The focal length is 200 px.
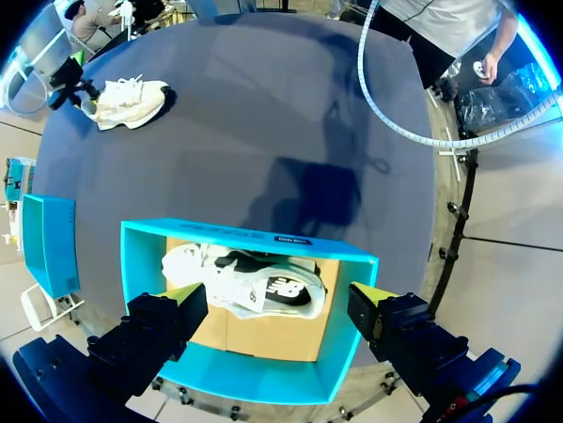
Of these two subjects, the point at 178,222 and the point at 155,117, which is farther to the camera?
the point at 155,117

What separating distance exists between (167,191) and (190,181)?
0.190ft

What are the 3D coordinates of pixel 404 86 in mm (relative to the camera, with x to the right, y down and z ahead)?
(331, -331, 377)

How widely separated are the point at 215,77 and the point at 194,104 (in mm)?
86

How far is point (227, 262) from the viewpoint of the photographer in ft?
0.983

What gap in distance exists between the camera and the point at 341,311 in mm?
311

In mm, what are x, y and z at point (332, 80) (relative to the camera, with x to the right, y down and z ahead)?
(118, -301, 375)

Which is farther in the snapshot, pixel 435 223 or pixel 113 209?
pixel 435 223

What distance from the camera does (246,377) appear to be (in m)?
0.288

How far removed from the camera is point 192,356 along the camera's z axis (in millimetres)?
311

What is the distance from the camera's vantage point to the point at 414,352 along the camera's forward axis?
1.75 inches

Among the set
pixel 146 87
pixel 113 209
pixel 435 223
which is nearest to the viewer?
pixel 146 87

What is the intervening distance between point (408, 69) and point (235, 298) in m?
0.707

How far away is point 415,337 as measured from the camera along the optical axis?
0.051 metres

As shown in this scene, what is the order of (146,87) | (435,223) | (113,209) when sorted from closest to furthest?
(146,87), (113,209), (435,223)

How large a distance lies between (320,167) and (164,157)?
0.333m

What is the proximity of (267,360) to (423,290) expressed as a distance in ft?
4.692

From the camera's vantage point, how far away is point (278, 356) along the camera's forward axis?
362 mm

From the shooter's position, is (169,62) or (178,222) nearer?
(178,222)

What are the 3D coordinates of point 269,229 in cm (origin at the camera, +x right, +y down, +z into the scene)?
(-2.3, 3.4, 37.0)

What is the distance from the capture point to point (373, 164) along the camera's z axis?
37.4 centimetres

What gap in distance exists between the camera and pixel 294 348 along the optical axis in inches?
14.32

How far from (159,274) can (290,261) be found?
0.884 feet
